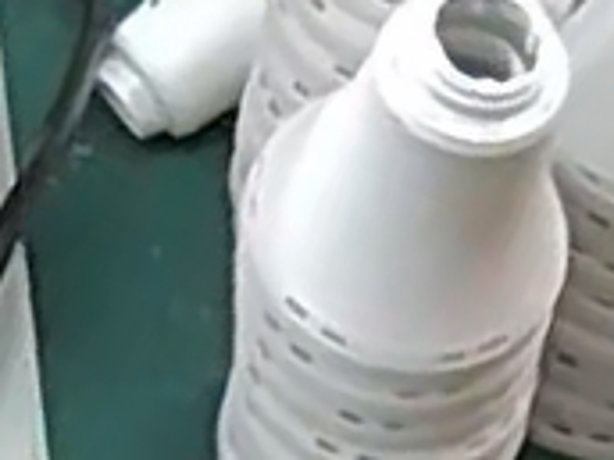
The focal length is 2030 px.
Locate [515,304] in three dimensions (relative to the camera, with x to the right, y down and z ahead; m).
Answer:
(0.041, 0.015, 0.407)

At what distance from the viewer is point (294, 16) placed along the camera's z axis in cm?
46.4

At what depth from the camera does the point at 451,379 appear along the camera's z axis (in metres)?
0.416

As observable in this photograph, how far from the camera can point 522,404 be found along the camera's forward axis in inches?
17.87

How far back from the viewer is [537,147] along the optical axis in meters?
0.371

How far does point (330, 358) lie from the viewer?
0.415 metres

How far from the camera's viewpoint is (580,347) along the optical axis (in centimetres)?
48.9

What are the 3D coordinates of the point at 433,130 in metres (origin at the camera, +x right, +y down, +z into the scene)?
(0.022, -0.018, 0.365)

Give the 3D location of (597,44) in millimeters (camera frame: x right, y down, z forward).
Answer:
(58, -37, 421)

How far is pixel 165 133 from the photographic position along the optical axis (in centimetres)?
55.6

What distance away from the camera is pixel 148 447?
20.03 inches

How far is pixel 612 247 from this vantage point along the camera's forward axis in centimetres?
45.5
